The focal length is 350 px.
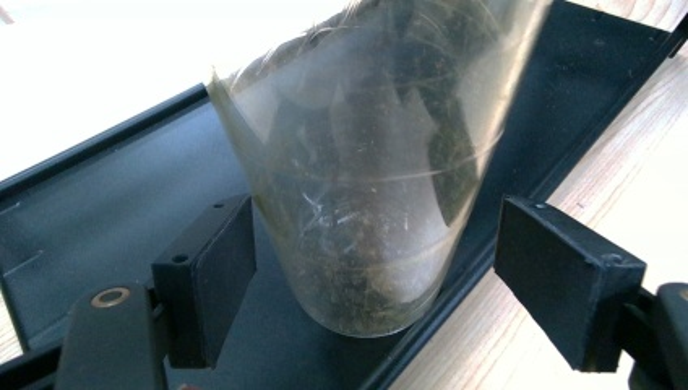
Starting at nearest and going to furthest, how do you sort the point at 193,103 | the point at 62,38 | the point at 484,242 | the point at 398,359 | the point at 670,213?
the point at 398,359 → the point at 484,242 → the point at 670,213 → the point at 193,103 → the point at 62,38

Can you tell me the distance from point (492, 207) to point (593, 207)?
0.056m

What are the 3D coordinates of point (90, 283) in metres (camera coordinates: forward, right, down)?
(0.151, -0.110, 0.038)

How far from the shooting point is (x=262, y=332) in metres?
0.135

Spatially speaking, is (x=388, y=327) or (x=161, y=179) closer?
(x=388, y=327)

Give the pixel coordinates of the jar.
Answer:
(365, 181)

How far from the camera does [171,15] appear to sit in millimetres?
312

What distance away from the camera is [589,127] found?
19.2 centimetres

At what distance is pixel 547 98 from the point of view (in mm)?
208

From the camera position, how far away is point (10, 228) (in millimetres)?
172

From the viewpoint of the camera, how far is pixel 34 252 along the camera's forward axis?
0.163m

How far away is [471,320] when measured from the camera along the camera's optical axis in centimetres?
14.4

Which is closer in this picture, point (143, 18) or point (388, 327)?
point (388, 327)

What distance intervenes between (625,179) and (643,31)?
5.38 inches

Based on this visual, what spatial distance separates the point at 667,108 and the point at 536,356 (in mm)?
187

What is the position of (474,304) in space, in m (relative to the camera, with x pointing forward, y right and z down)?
(0.148, 0.055, 0.046)

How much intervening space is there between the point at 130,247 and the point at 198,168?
5.2 centimetres

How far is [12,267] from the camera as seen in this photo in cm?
15.8
